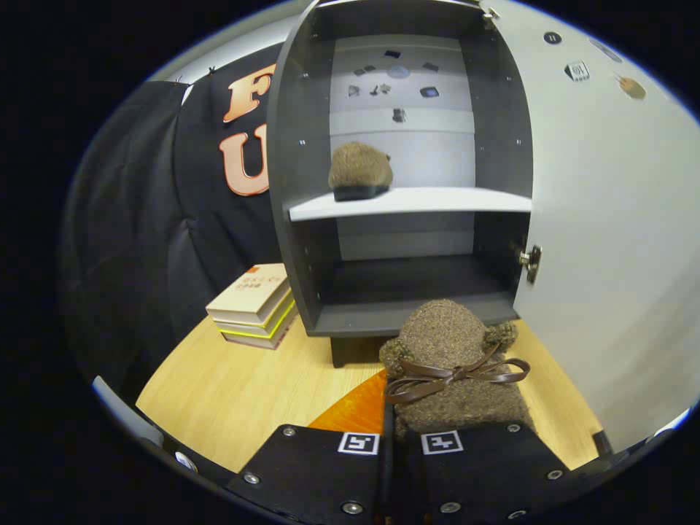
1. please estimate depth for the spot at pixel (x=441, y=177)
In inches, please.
approximately 19.5 in
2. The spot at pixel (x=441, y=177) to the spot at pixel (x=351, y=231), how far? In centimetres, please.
approximately 25.7 cm
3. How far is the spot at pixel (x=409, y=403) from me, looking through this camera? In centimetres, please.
approximately 9.2 cm
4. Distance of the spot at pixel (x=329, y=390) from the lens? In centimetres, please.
approximately 35.0 cm
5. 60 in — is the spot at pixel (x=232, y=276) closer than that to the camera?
yes
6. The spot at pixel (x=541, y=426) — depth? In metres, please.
approximately 0.173 m
